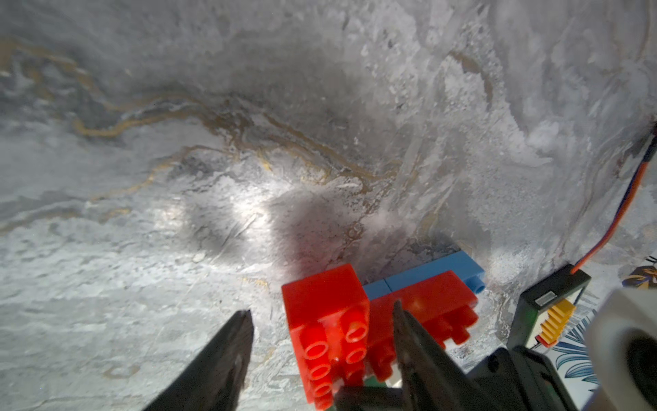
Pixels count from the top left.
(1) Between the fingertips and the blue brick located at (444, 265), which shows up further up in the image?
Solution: the blue brick located at (444, 265)
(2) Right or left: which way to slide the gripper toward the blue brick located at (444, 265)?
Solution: right
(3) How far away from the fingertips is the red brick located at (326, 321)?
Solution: 2 millimeters
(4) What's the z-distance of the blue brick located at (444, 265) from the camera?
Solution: 150 millimeters
